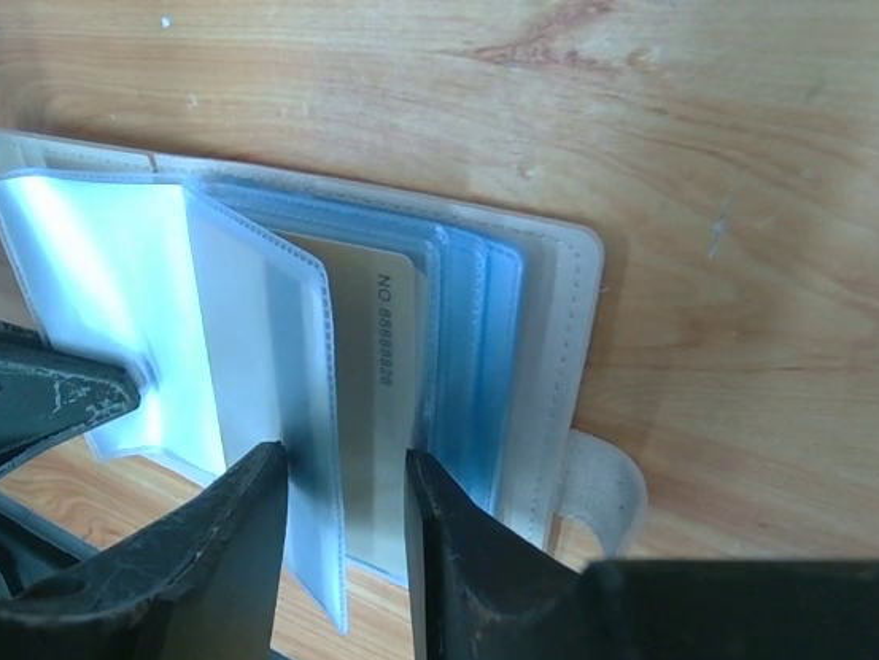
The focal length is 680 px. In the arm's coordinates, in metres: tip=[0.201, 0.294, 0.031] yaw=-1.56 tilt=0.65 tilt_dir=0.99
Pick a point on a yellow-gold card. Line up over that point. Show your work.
Yellow-gold card: pixel (390, 399)
Spot straight below the gripper: (342, 460)
Error right in the image ≈ 0.006 m
Error up in the image ≈ 0.013 m
Image right, in the arm's axes = (cos(yaw), sin(yaw)) = (cos(-1.56), sin(-1.56)) = (0.011, -1.000)
Image up, in the arm's axes = (-sin(yaw), cos(yaw)) = (1.000, 0.011)
Move = error right × image right + error up × image up = 0.006 × (0.011, -1.000) + 0.013 × (1.000, 0.011) = (0.013, -0.006) m
New position = tip + move = (0.201, 0.294) + (0.013, -0.006) = (0.214, 0.288) m
Distance to move = √(0.013² + (-0.006)²) = 0.014 m
Lined up before the move (within 0.02 m)? 0.014 < 0.02, so yes
